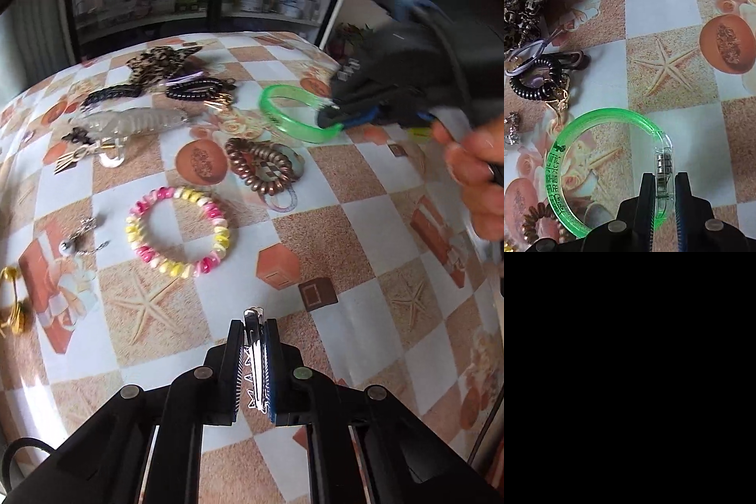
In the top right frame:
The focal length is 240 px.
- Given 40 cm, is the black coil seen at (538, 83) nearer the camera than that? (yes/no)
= yes
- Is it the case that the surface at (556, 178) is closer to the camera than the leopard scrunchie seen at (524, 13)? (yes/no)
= yes
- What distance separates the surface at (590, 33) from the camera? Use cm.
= 19
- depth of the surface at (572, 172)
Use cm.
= 16
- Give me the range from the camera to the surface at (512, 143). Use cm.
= 18
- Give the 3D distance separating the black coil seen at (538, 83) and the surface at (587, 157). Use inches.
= 3
